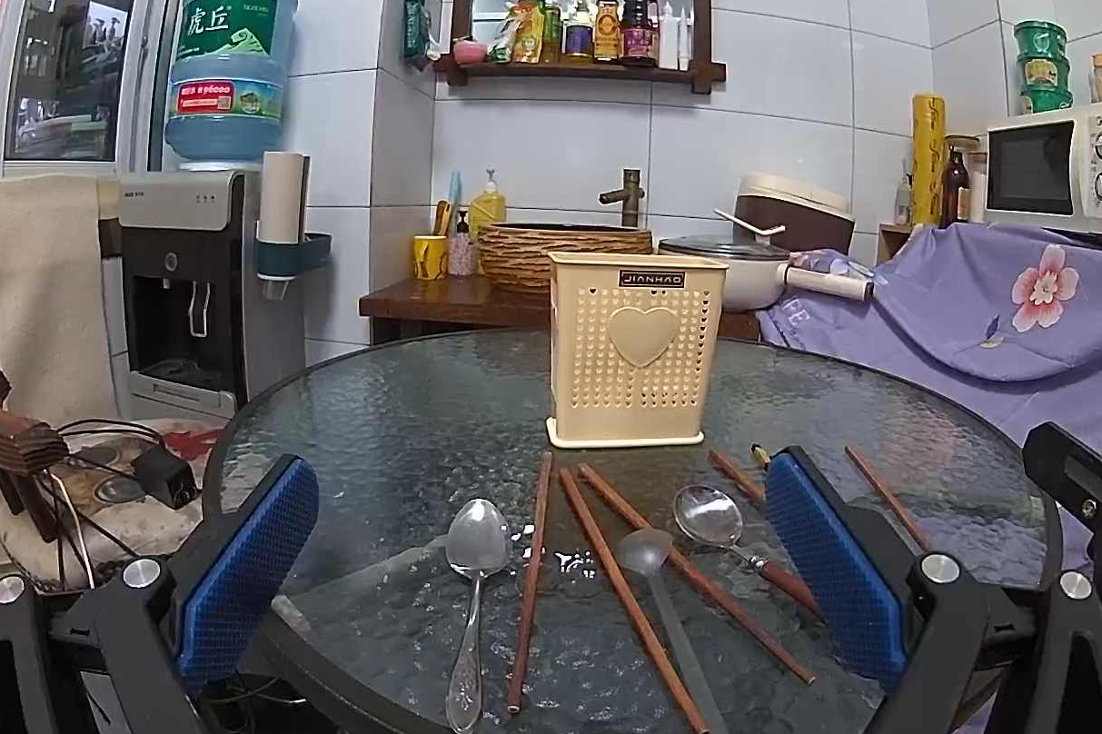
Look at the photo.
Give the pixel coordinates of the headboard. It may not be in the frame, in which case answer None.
None
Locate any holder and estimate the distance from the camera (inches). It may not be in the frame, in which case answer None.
634,358, 17 inches
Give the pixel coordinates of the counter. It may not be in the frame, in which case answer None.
398,411
